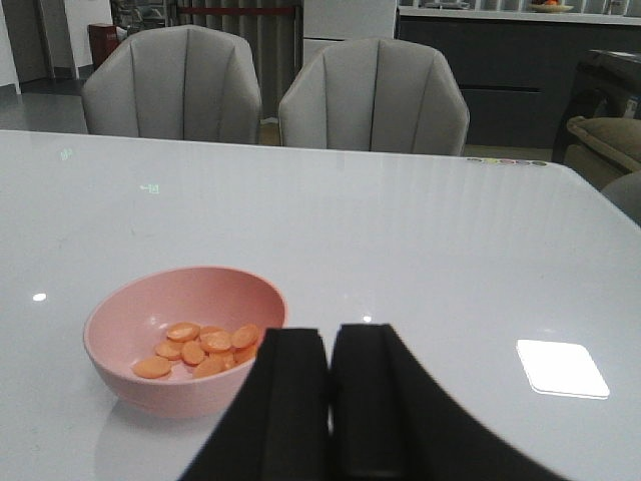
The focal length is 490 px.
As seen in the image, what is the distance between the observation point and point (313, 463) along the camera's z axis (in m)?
0.077

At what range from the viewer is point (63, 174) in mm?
758

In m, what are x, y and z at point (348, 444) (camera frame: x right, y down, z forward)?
(0.005, 0.036, 0.083)

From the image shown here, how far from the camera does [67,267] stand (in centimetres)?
50.8

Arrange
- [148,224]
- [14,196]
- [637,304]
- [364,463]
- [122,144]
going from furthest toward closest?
[122,144], [14,196], [148,224], [637,304], [364,463]

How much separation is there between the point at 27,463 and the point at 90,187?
487 mm

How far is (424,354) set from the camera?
1.337 feet

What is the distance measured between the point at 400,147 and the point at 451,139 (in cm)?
14.5

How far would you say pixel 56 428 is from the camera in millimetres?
322

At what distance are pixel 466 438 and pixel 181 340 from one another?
0.323 m

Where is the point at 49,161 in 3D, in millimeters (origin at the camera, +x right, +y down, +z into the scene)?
(-436, -109, 810)

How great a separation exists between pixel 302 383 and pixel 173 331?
0.993 feet

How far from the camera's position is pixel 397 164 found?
891 millimetres

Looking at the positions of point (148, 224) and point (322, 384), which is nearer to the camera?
point (322, 384)

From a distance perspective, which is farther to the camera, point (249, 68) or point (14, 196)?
point (249, 68)

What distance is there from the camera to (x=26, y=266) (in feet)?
1.660

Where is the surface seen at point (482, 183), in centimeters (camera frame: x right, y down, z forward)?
(27.2, -7.4, 81.8)

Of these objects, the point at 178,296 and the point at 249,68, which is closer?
the point at 178,296

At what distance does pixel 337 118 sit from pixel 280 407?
1.272 m

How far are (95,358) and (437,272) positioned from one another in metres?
0.360

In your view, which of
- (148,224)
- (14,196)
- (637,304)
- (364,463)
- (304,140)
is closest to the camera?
(364,463)

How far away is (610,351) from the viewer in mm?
425

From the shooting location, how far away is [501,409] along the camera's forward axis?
0.357 metres
